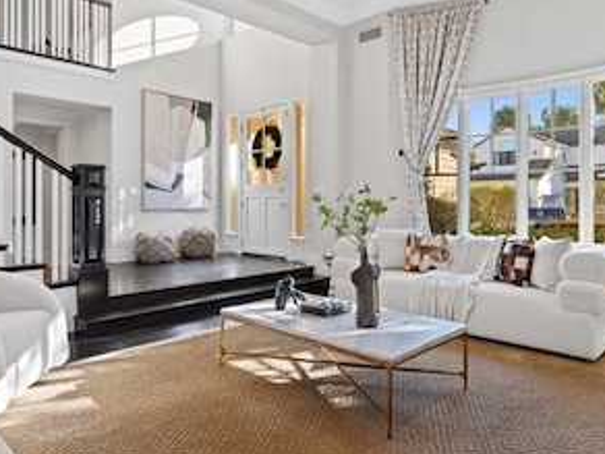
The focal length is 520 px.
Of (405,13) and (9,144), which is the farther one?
(405,13)

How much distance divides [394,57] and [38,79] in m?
4.09

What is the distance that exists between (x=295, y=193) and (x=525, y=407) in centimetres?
475

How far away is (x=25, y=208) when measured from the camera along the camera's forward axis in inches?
159

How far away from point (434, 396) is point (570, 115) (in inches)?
125

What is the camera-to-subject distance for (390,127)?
231 inches

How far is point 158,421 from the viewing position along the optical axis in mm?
2528

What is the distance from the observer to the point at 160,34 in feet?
24.3

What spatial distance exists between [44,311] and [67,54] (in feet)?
14.4

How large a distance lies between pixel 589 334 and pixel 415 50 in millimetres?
3449

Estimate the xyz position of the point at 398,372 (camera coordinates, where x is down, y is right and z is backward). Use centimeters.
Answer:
(90, 60, -327)

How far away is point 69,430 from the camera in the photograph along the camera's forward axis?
7.97 ft

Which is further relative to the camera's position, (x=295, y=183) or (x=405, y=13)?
(x=295, y=183)

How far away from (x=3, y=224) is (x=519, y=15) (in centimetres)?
492

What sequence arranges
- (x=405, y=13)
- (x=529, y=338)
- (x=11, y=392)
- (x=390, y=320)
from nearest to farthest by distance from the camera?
1. (x=11, y=392)
2. (x=390, y=320)
3. (x=529, y=338)
4. (x=405, y=13)

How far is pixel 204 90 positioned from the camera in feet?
25.8

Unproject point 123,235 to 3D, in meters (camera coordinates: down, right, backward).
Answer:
(0.10, -2.45, -7.06)

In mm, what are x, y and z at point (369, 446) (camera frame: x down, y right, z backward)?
(964, 297, -2312)

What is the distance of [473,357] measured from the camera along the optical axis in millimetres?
3555

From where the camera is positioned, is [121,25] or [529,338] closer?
[529,338]

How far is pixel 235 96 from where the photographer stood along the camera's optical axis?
7.85 meters

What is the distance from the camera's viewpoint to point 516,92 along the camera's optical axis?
5.00m

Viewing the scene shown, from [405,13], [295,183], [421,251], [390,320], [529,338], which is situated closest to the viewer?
[390,320]
